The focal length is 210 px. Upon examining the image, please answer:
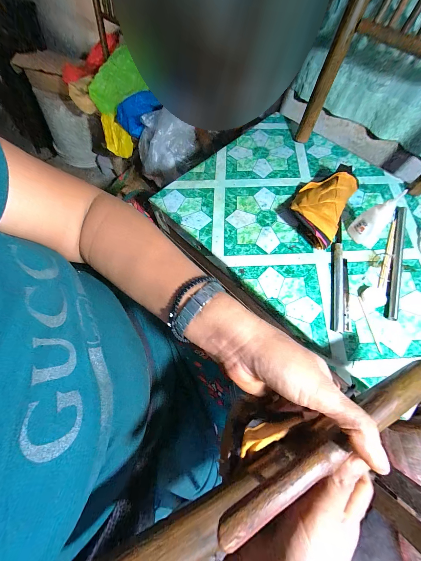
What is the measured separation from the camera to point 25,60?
0.870 m

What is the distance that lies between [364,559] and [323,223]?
28.01 inches

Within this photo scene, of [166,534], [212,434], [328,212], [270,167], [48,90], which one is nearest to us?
[166,534]

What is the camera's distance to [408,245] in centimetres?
38.1

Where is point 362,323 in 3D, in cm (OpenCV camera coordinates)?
(23.6, 6.8, 33.1)

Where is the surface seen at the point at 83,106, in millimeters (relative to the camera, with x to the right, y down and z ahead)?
(-448, -616, 752)

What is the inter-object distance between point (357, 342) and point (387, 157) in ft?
1.520

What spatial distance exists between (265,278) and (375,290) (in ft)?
0.576

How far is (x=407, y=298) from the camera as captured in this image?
0.345 m

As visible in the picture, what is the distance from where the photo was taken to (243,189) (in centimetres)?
42.9

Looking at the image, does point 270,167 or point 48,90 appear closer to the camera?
point 270,167

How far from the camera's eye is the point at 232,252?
37.8cm

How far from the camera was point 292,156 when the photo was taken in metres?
0.458

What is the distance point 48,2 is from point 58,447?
177.2 centimetres

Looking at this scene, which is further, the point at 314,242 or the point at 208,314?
the point at 314,242

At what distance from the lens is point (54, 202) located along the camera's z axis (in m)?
0.204

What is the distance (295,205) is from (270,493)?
375 mm

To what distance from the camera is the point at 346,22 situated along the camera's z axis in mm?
339

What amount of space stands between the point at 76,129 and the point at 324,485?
4.710 feet

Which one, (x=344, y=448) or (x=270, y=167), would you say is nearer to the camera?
(x=344, y=448)

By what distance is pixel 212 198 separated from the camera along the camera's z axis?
1.386ft

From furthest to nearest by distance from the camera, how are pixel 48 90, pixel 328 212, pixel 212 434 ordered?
1. pixel 48 90
2. pixel 328 212
3. pixel 212 434

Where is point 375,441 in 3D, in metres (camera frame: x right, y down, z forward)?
(0.105, 0.102, 0.135)
